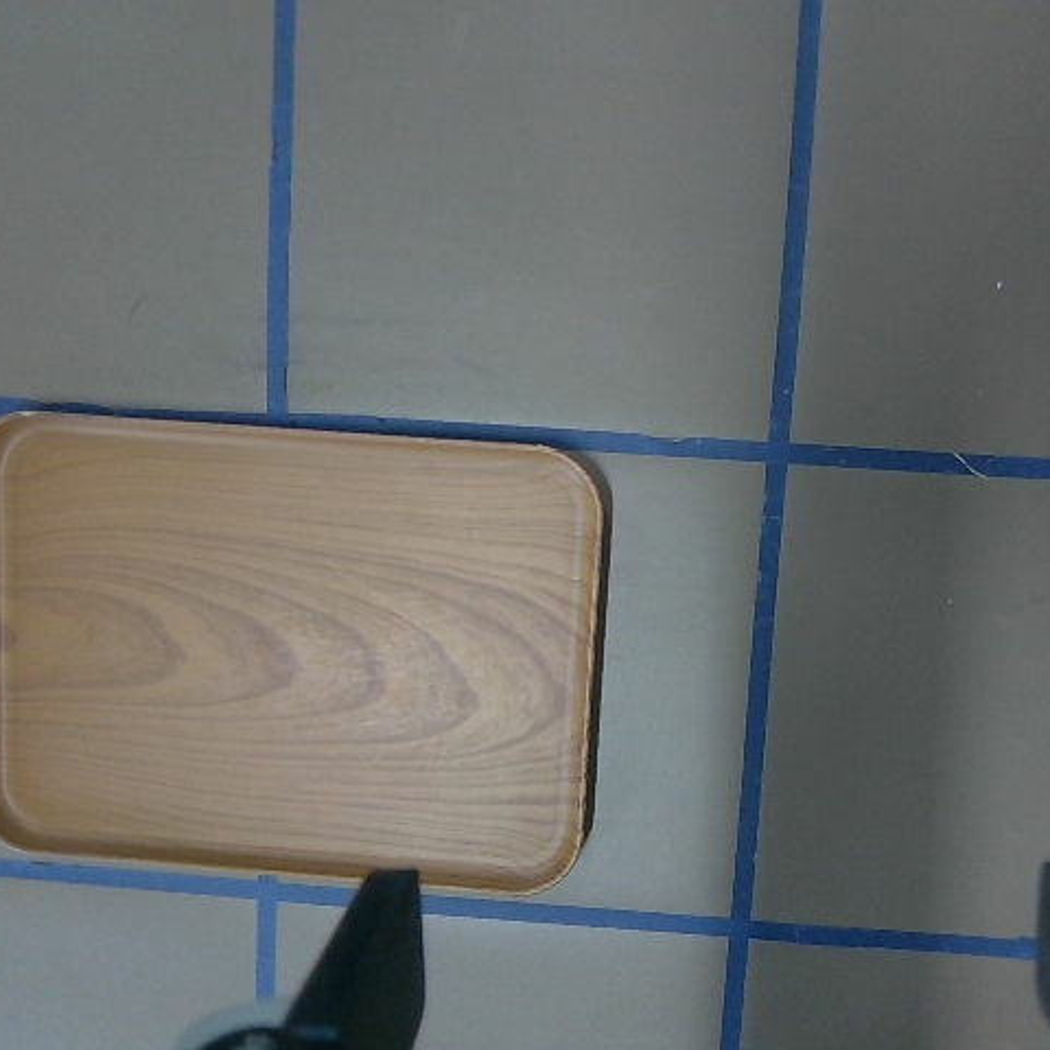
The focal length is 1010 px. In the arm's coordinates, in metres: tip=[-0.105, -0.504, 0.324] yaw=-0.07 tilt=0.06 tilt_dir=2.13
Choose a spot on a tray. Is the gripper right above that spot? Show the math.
Tray: pixel (281, 650)
Going straight down, the gripper lands at: (699, 601)
Gap right in the picture ≈ -0.208 m
Gap up in the picture ≈ -0.022 m
Picture right, in the arm's axes = (cos(yaw), sin(yaw)) = (cos(-0.07), sin(-0.07)) = (0.998, -0.070)
Picture up, in the arm's axes = (-sin(yaw), cos(yaw)) = (0.070, 0.998)
Move = gap right · picture right + gap up · picture up = -0.208 · (0.998, -0.070) + (-0.022) · (0.070, 0.998) = (-0.209, -0.007) m
Goal = tip + move = (-0.105, -0.504) + (-0.209, -0.007) = (-0.314, -0.511) m
Distance to move = √((-0.209)² + (-0.007)²) = 0.209 m
Lined up (within 0.02 m)? 0.209 ≥ 0.02, so no
